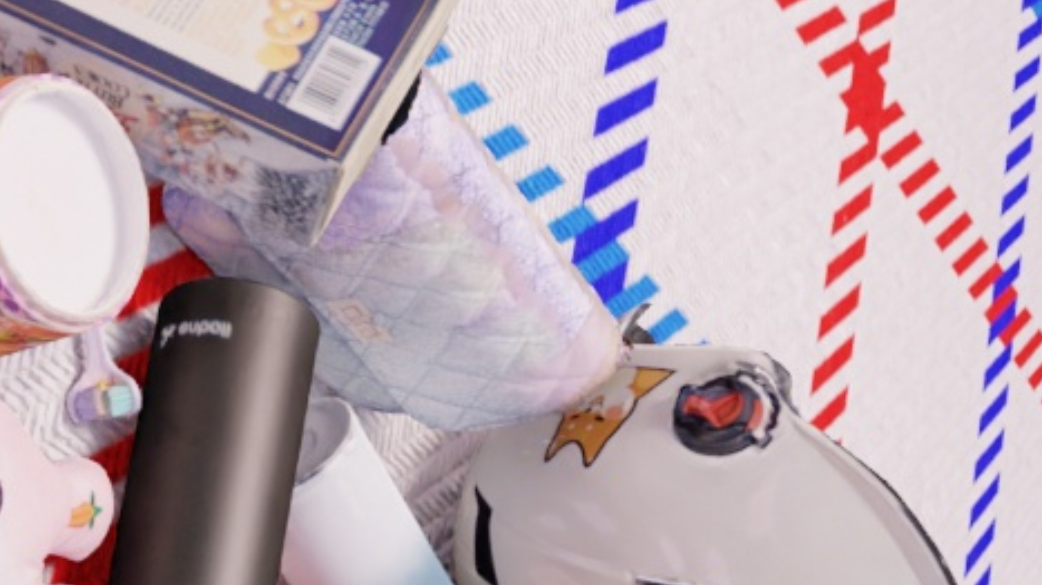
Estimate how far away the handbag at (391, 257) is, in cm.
87.3
